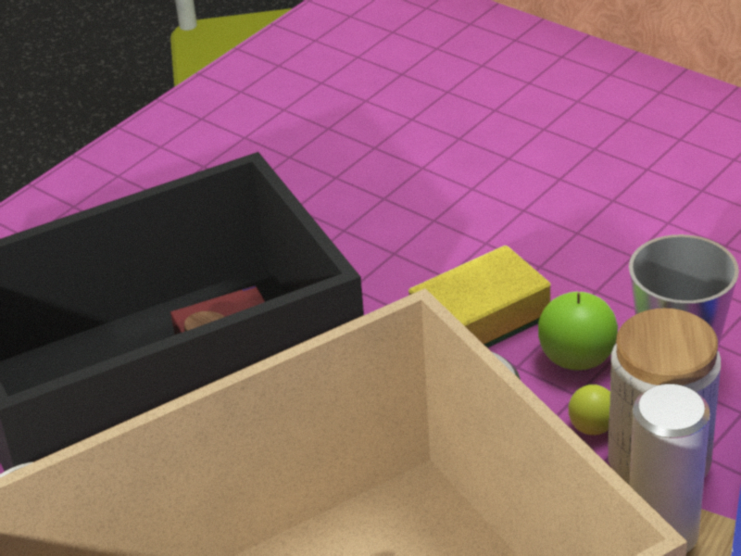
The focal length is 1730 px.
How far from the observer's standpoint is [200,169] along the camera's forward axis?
1.702 meters

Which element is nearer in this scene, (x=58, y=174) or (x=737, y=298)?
(x=737, y=298)

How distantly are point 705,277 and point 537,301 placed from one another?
144 mm

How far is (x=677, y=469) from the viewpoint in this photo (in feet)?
3.989

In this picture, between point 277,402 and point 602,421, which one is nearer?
point 277,402

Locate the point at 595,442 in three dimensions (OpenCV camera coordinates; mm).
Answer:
(179, 131, 1381)

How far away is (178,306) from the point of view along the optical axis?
153.8cm

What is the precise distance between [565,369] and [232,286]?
1.030 feet

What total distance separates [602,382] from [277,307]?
28.6 cm

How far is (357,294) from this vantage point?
4.525 ft

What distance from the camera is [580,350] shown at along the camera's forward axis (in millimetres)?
1409

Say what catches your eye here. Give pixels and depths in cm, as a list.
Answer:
- sponge (492, 295): 146.6 cm

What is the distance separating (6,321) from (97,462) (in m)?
0.331

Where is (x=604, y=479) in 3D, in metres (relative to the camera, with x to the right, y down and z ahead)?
(0.151, 0.130, 1.118)

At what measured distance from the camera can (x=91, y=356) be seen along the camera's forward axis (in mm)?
1493

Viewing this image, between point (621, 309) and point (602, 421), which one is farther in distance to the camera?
point (621, 309)

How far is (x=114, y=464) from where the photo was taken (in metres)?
1.189

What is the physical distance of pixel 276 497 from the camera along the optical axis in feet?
4.256
